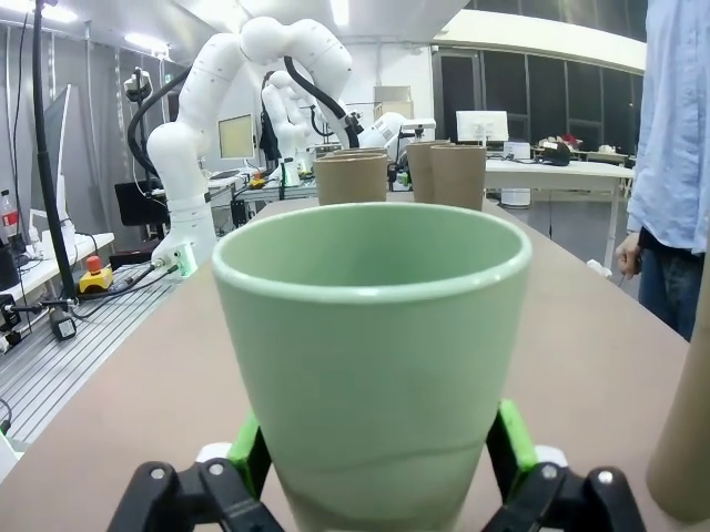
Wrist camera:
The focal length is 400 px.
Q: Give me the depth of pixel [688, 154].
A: about 17.5 in
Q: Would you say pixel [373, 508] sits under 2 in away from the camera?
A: nope
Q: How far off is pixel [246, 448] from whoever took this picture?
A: about 3.8 in
